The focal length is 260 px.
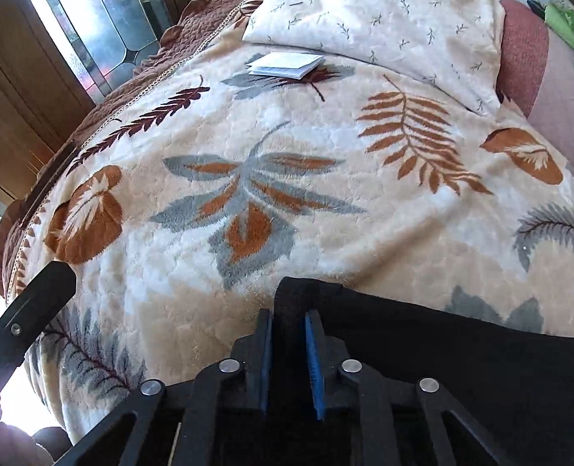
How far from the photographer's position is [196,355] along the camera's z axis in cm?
12.8

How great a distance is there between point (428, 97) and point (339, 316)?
27.5cm

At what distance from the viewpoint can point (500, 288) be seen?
0.146 metres

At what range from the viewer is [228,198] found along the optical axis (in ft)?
0.634

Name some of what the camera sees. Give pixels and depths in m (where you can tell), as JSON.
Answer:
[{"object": "pillow", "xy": [391, 18]}, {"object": "blanket", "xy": [287, 151], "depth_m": 0.210}, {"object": "black pants", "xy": [453, 362], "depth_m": 0.118}]

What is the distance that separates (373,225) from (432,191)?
6.8cm

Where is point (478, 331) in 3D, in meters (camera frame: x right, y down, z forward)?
(0.124, 0.061, 0.121)

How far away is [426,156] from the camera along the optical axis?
0.200m

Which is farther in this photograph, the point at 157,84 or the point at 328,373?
the point at 157,84

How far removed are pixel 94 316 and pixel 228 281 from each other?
0.129m

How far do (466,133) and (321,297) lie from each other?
249 millimetres

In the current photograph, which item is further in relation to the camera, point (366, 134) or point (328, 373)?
point (366, 134)

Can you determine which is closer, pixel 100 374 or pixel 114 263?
pixel 100 374

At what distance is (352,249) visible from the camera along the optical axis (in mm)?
160

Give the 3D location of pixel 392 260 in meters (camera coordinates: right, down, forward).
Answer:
(0.070, 0.017, 0.160)

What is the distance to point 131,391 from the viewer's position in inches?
4.98

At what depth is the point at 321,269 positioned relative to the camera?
152 millimetres

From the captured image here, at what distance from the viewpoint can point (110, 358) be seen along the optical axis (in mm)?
140
